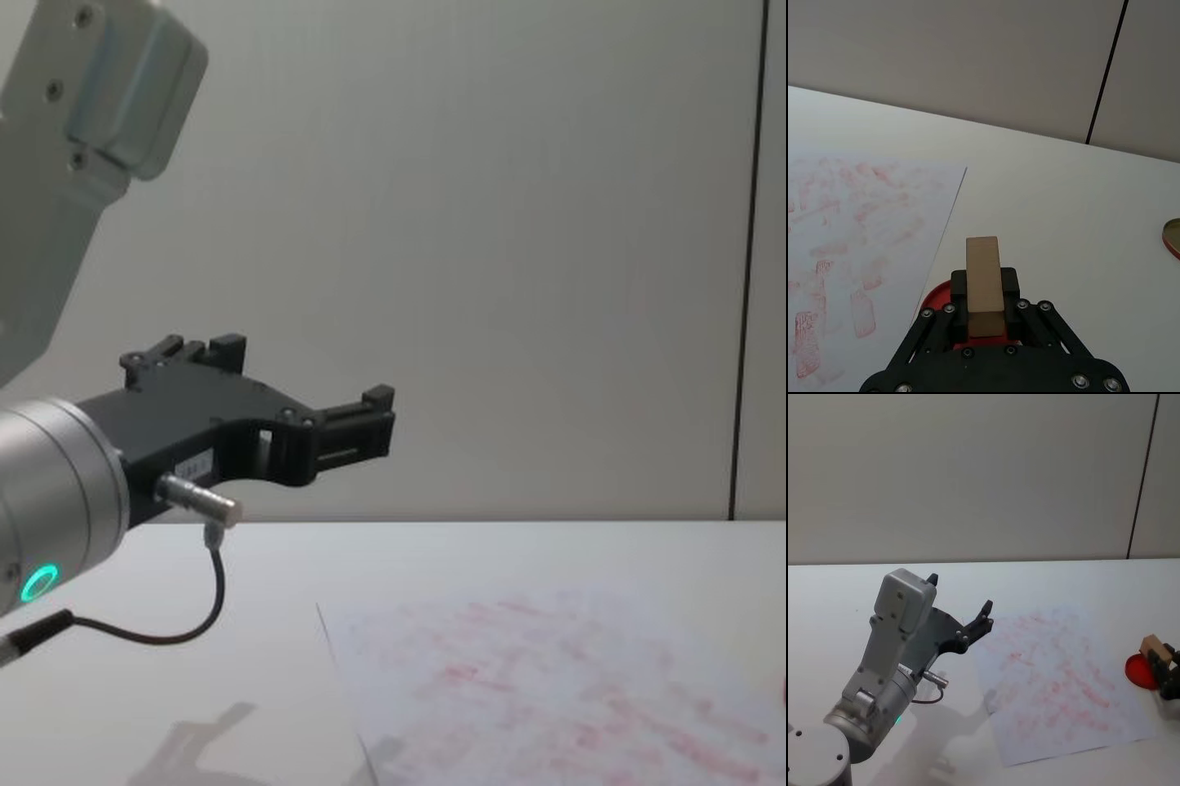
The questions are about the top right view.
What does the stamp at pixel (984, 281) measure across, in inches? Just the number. 0.7
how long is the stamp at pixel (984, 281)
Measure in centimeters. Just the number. 4.9
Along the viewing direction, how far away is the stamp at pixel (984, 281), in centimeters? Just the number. 15.6
